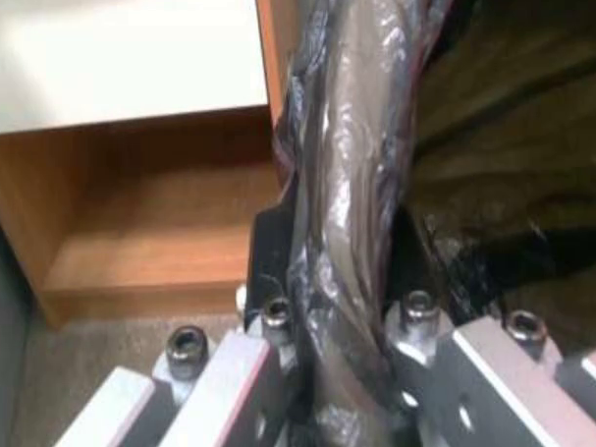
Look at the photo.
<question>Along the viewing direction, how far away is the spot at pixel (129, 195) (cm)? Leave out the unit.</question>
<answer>79.1</answer>
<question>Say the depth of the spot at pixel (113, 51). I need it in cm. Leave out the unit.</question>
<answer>48.1</answer>
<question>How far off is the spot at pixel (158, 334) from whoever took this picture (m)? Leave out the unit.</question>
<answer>0.708</answer>
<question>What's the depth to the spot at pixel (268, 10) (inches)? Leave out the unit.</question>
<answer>17.8</answer>
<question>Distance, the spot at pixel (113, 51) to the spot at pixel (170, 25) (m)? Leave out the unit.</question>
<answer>0.068</answer>
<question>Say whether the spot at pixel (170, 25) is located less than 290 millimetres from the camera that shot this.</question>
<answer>No.</answer>
